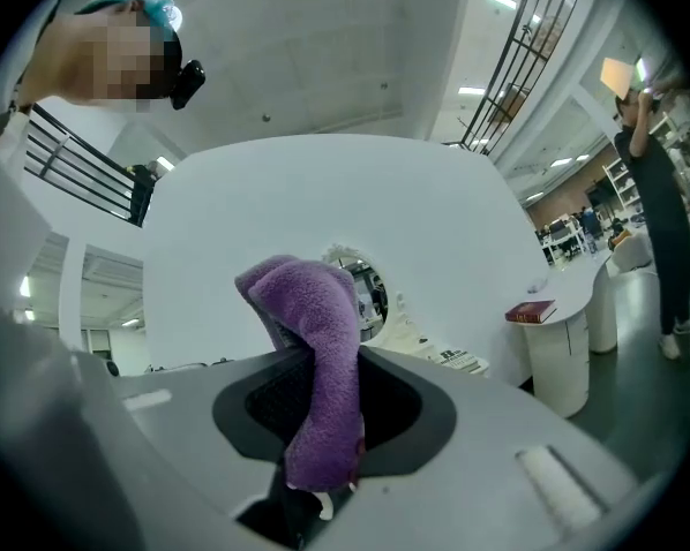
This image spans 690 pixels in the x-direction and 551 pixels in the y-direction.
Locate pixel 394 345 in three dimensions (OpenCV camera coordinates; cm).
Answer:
(30.7, 43.9, 104.1)

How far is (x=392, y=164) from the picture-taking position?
1.274 metres

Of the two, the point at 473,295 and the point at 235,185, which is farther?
the point at 235,185

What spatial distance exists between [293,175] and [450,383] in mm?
1612

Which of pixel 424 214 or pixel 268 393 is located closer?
pixel 268 393

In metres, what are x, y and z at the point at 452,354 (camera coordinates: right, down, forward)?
(0.547, 0.407, 0.775)

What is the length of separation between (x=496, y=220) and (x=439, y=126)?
167.44 inches

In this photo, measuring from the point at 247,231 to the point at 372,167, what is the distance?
1147mm

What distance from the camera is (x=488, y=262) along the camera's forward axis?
1.088 metres

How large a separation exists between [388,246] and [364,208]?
13.29 inches

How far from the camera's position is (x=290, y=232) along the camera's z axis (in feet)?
3.984

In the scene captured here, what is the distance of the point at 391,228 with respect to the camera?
46.02 inches

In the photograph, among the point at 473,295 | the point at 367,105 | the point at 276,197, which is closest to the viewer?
the point at 473,295

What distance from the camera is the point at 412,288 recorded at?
1091 mm

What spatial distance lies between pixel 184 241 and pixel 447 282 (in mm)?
2306

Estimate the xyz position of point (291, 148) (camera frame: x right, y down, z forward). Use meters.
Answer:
(-0.513, -1.226, 1.384)

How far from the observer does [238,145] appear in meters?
1.472

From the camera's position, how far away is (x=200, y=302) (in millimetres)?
1197

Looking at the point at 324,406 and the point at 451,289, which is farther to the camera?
the point at 451,289

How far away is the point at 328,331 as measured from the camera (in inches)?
3.86

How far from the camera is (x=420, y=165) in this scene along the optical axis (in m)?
1.260

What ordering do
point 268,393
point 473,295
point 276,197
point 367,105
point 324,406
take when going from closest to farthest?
point 268,393 → point 324,406 → point 473,295 → point 276,197 → point 367,105

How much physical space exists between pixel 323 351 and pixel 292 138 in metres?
2.001
